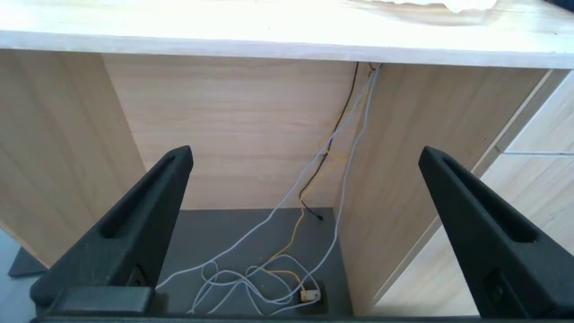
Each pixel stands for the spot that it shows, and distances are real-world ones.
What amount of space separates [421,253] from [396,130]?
0.922 feet

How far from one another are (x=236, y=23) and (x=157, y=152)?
0.757m

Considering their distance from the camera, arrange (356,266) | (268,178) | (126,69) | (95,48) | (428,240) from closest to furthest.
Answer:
(95,48)
(428,240)
(126,69)
(356,266)
(268,178)

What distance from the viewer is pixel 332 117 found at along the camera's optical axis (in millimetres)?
914

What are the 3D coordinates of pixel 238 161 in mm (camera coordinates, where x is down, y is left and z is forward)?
(-25, 162, 1031)

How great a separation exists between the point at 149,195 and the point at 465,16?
1.421ft

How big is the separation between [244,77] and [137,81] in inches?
11.06

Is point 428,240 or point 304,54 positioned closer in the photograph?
point 304,54

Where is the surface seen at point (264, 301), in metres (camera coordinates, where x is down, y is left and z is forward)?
(0.445, 0.070, 1.007)

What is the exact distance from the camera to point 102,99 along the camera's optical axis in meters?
0.736

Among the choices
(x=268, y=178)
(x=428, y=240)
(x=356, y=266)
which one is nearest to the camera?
(x=428, y=240)

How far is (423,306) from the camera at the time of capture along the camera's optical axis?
0.851 metres

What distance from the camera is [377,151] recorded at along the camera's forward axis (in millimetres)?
809

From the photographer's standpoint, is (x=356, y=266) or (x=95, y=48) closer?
(x=95, y=48)

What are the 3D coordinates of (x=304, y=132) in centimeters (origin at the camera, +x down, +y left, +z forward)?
(-11.8, -6.2, 95.3)

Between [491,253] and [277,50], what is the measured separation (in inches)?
11.23

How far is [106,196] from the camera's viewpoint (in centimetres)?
74.4

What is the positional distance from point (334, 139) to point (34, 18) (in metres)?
0.795

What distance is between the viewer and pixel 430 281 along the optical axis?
73.2cm

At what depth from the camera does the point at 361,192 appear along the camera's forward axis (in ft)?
3.007

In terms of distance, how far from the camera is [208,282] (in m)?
1.025

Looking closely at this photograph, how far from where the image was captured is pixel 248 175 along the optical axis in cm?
108.1

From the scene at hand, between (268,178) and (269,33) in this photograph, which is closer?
(269,33)
